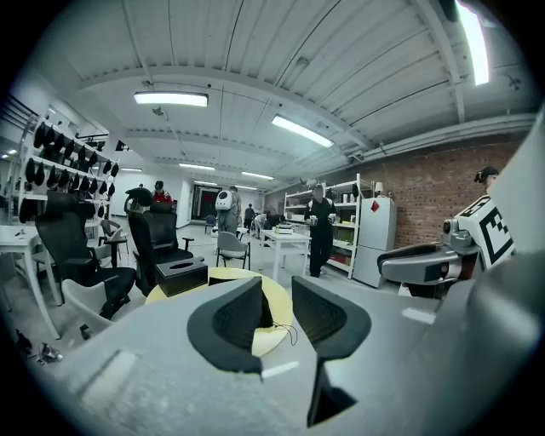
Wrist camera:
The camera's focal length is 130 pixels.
Question: How far does the spot at (352,163) lie from the point of view of this shot? Give it in m.
Answer: Estimated at 2.79 meters.

Question: Camera-to-spot at (236,164) range? Give it in m.
Answer: That's 4.52 meters.

Question: Can you see whether the spot at (255,115) or the spot at (273,284) is farther from the camera?
Answer: The spot at (255,115) sits farther back.

Question: What's the range from the camera to the spot at (353,157)? Give it in m.
Answer: Looks like 2.64 meters.

